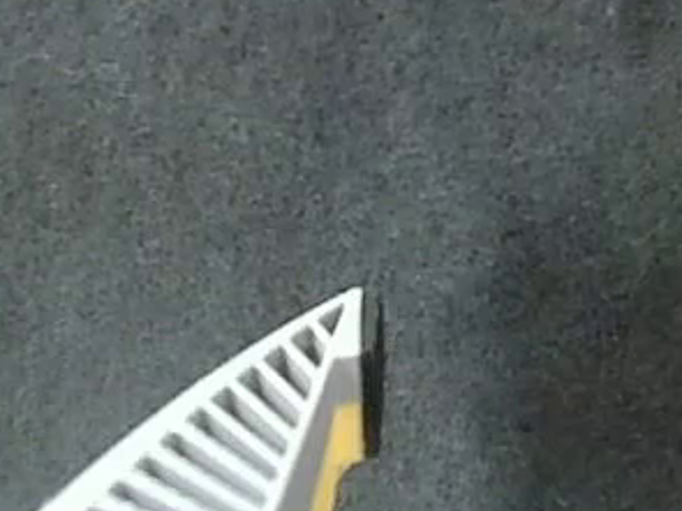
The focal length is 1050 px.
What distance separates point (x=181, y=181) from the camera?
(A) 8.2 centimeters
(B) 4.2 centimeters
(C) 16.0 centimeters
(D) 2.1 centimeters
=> (C) 16.0 centimeters
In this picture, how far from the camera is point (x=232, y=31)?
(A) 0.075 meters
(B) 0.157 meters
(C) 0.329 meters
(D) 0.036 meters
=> (B) 0.157 meters
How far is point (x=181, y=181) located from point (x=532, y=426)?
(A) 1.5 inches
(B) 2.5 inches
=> (B) 2.5 inches
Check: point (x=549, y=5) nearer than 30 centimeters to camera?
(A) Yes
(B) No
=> (A) Yes
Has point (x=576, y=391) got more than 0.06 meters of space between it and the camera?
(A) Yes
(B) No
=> (A) Yes
